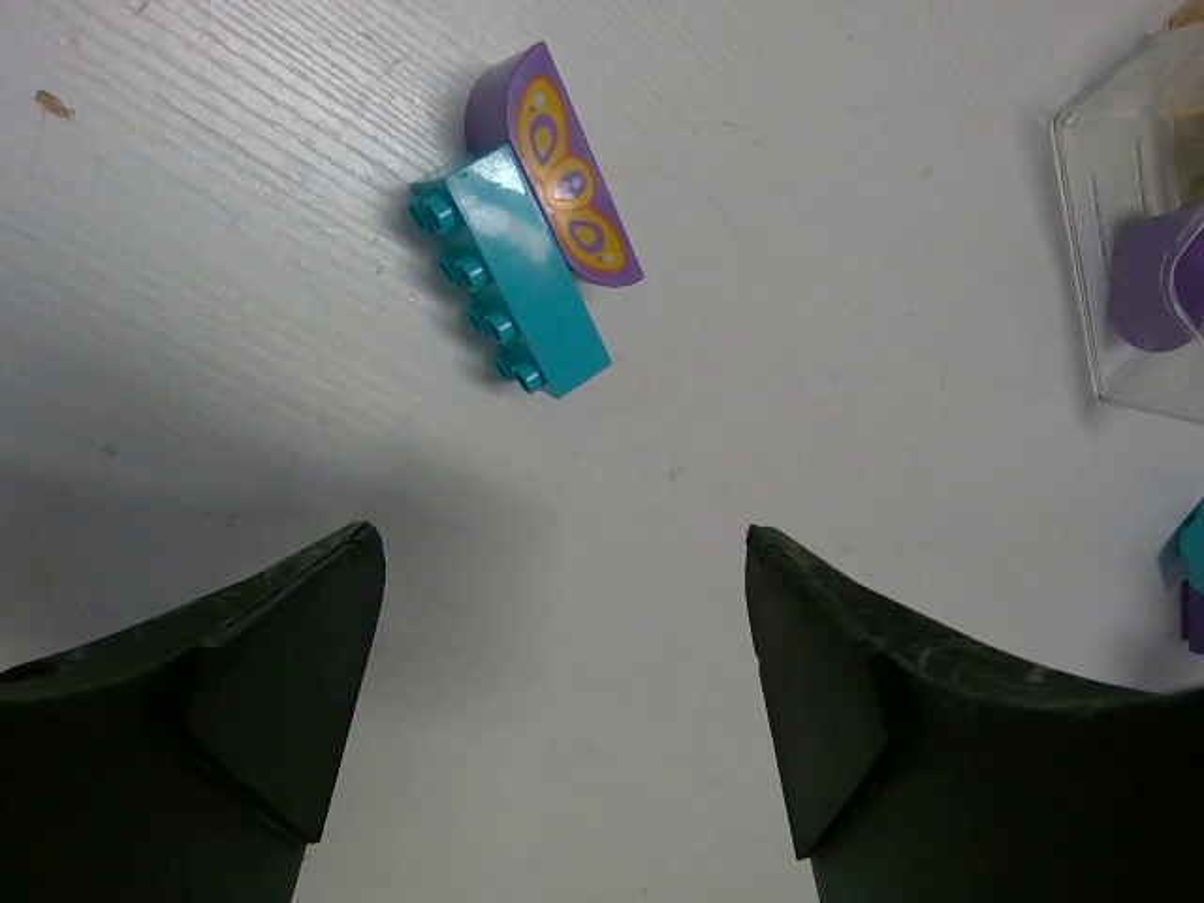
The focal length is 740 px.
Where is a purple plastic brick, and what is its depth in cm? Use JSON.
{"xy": [520, 104], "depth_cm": 17.5}
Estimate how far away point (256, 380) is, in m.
0.194
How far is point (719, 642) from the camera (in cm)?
29.9
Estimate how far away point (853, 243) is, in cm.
27.4
